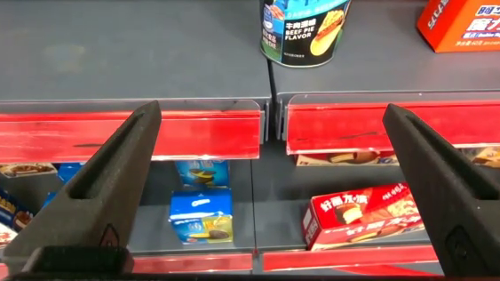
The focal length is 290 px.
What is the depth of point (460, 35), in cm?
23.2
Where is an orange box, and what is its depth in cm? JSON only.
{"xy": [480, 13], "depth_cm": 21.8}
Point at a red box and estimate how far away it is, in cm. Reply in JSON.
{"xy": [350, 217], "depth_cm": 45.3}
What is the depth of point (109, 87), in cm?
21.7
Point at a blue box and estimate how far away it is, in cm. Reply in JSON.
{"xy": [200, 220], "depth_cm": 43.8}
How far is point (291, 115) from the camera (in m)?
0.21
